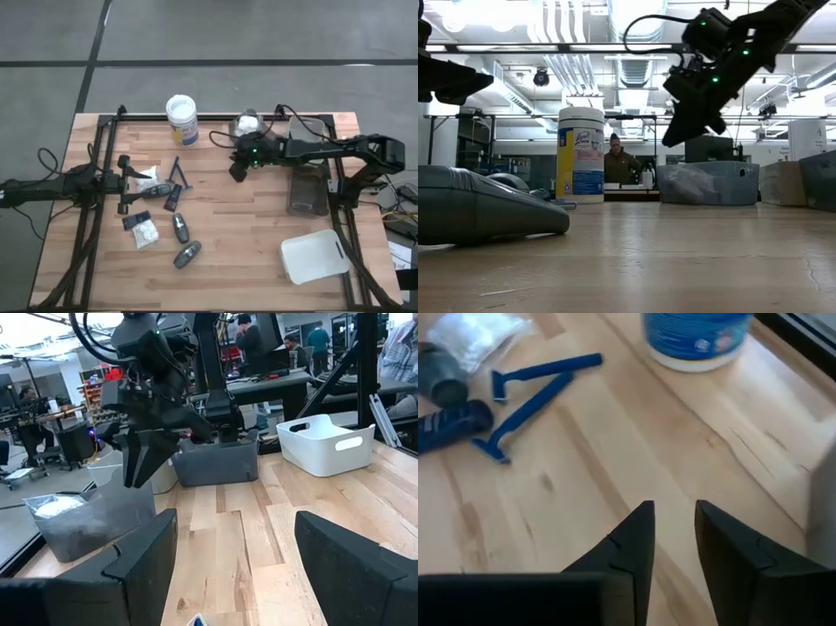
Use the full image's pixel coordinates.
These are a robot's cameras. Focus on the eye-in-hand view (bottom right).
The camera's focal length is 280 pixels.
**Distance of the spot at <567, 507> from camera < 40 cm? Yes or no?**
Yes.

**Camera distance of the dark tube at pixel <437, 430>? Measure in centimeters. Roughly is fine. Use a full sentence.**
The z-distance from the camera to the dark tube at pixel <437, 430> is 26 cm.

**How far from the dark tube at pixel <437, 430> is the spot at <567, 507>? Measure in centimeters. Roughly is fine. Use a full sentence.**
The spot at <567, 507> and the dark tube at pixel <437, 430> sit about 14 cm from each other.

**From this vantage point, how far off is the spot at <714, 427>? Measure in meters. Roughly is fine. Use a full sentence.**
In this image, the depth of the spot at <714, 427> is roughly 0.25 m.

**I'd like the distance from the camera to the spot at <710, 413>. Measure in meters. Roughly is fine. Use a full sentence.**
The spot at <710, 413> sits 0.25 m from the camera.

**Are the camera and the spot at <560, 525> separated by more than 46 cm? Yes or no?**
No.

